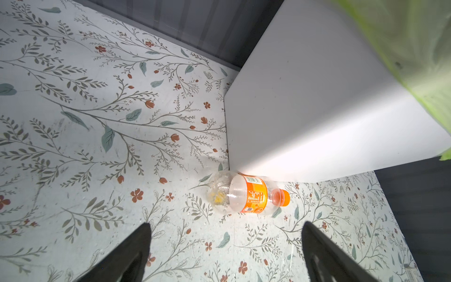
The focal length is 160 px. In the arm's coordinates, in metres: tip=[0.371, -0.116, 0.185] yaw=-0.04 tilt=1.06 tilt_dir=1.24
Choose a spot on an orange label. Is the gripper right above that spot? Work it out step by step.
Orange label: pixel (257, 190)
Going straight down, the gripper lands at: (170, 237)
Gap right in the image ≈ 0.116 m
Gap up in the image ≈ 0.060 m
Image right, in the arm's axes = (cos(yaw), sin(yaw)) = (cos(-0.04), sin(-0.04)) = (0.999, -0.040)
Image up, in the arm's axes = (-sin(yaw), cos(yaw)) = (0.040, 0.999)
Move = gap right × image right + gap up × image up = 0.116 × (0.999, -0.040) + 0.060 × (0.040, 0.999) = (0.118, 0.055) m
Target = tip + move = (0.371, -0.116) + (0.118, 0.055) = (0.489, -0.061) m
Distance to move = √(0.118² + 0.055²) = 0.130 m
Lined up (within 0.02 m)? 0.130 ≥ 0.02, so no
